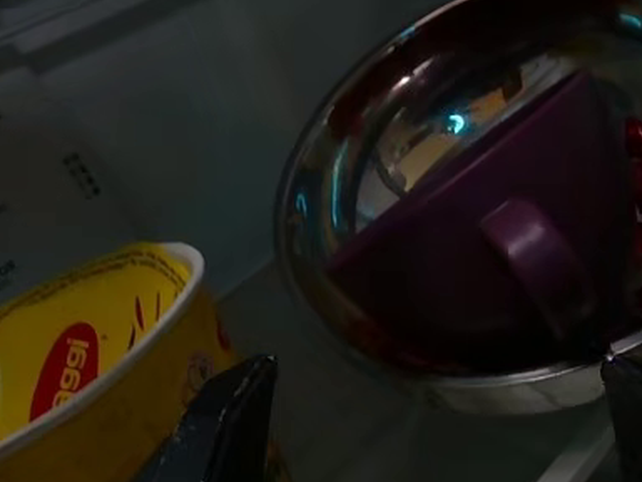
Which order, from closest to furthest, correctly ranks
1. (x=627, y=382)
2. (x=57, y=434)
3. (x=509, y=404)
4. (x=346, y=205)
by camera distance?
1. (x=627, y=382)
2. (x=57, y=434)
3. (x=509, y=404)
4. (x=346, y=205)

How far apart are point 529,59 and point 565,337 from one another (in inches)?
5.59

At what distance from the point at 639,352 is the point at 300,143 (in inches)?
6.84

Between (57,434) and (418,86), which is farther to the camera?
(418,86)

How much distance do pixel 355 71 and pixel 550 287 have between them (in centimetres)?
16.5

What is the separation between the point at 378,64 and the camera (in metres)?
0.30

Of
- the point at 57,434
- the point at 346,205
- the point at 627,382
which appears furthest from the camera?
the point at 346,205

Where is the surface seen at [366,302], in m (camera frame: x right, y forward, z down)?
(0.014, 0.205, 0.019)

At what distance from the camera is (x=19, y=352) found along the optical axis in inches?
7.90

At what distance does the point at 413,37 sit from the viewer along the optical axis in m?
0.29

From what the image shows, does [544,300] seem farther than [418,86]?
No

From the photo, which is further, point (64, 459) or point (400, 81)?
point (400, 81)

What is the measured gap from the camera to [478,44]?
11.22 inches

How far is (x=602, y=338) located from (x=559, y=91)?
2.77 inches

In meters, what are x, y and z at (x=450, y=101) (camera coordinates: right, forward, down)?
(0.055, 0.291, -0.059)

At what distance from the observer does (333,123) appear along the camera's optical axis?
29.9cm

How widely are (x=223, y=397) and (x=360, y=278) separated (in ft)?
0.36

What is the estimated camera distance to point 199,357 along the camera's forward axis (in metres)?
0.16

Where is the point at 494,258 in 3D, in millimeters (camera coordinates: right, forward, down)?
(46, 178, 5)

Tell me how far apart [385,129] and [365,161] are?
0.02 metres

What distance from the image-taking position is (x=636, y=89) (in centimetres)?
24.2

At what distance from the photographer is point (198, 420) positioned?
0.282 feet

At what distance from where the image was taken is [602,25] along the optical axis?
0.25 meters
